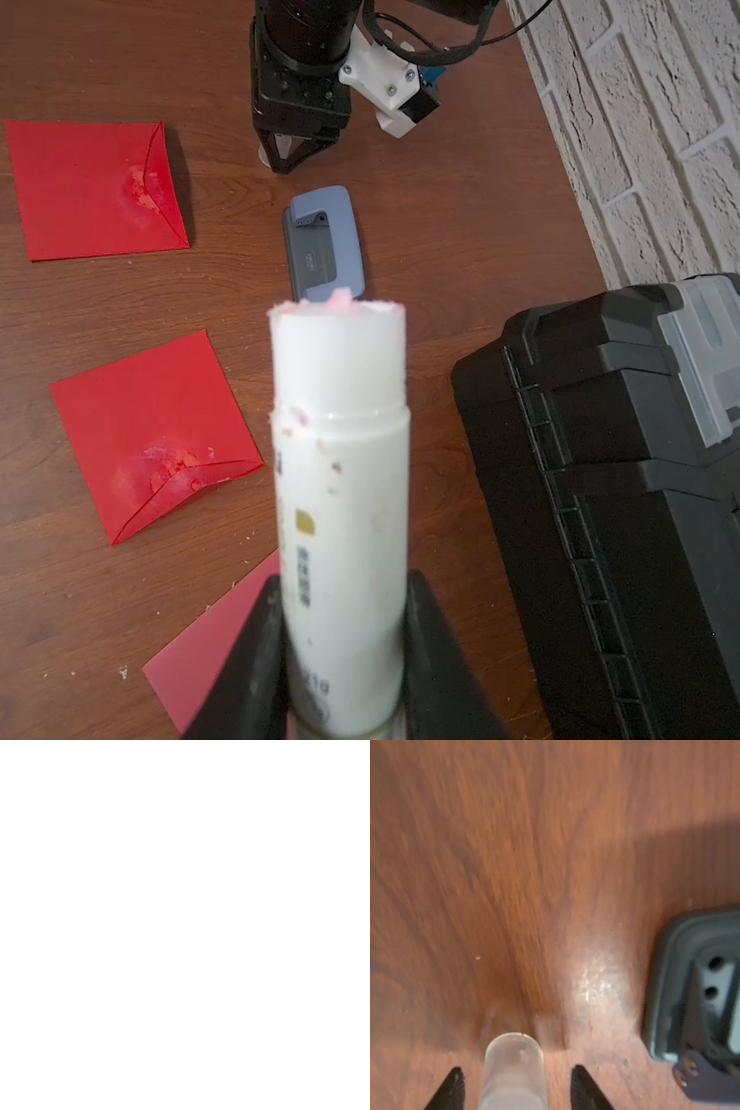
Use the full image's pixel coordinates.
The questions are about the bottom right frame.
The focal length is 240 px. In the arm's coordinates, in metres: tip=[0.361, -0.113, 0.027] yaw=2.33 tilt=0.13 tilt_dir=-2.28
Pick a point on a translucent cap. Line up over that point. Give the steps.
Translucent cap: at (512, 1087)
Where the gripper would land: (520, 1074)
Gap right in the picture: about -0.002 m
Gap up in the picture: about 0.005 m (measured in the arm's xy plane; from this camera angle, the point appears below the landing spot)
Picture right, in the arm's axes = (cos(yaw), sin(yaw)) = (cos(2.33), sin(2.33)) = (-0.688, 0.725)
Picture up, in the arm's axes = (-sin(yaw), cos(yaw)) = (-0.725, -0.688)
Move = gap right * picture right + gap up * picture up = -0.002 * (-0.688, 0.725) + 0.005 * (-0.725, -0.688) = (-0.002, -0.005) m
Target = tip + move = (0.361, -0.113) + (-0.002, -0.005) = (0.359, -0.118) m
Distance to move = sqrt((-0.002)^2 + (-0.005)^2) = 0.005 m
Lined up before moving (within 0.02 m)? 0.005 < 0.02, so yes
